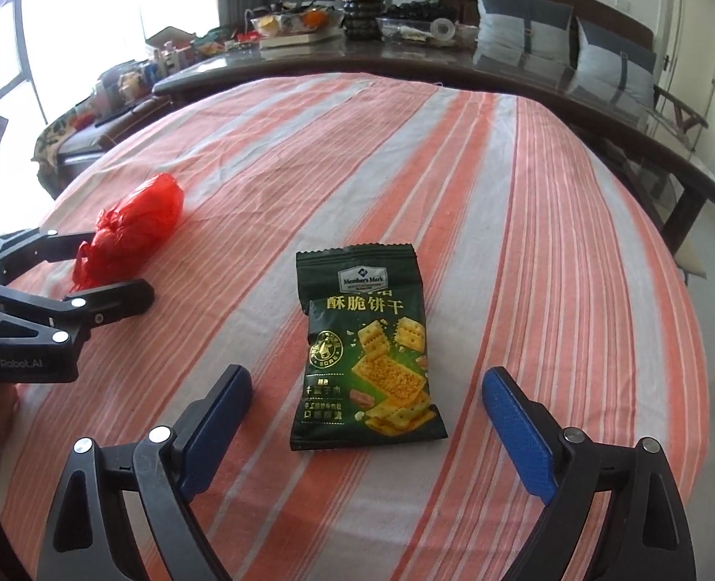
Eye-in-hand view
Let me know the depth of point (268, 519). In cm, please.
8.0 cm
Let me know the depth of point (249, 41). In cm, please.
65.6 cm
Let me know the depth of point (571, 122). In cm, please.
31.9 cm
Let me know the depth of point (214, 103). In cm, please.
33.5 cm
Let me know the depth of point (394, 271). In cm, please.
12.8 cm
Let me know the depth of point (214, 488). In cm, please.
8.5 cm
